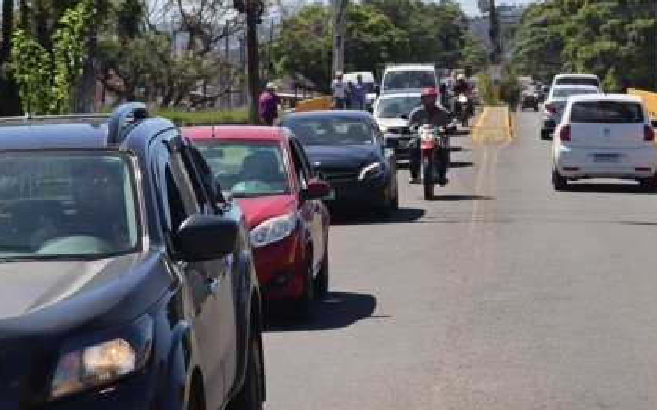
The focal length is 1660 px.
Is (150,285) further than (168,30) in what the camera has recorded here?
No

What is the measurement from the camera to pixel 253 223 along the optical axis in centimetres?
1364

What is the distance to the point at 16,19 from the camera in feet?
167

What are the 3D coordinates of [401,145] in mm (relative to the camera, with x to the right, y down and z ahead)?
(1518, -1243, 34735)

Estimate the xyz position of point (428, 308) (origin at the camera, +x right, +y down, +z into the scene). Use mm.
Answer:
(864, 899, 14500)

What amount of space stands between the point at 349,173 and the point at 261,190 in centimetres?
830

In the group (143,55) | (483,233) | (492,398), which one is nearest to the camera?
(492,398)

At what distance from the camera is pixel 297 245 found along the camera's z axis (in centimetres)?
1347

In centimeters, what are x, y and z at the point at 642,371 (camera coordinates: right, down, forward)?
(209, 111, 1123)

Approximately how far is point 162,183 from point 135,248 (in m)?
0.64

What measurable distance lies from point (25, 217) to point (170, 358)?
1128 millimetres

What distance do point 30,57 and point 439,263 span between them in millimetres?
12521

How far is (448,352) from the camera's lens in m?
12.0

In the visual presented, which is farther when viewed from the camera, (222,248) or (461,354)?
(461,354)

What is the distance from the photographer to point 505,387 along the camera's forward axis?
10564 millimetres

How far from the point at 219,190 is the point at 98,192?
80.0 inches

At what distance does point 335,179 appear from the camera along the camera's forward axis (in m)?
23.0

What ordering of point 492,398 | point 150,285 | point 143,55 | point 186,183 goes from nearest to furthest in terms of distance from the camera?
point 150,285 → point 186,183 → point 492,398 → point 143,55

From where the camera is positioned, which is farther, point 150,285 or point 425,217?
point 425,217

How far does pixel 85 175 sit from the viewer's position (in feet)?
21.8

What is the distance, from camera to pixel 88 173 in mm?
6643

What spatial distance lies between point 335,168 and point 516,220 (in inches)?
107

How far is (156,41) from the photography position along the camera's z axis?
75.0m
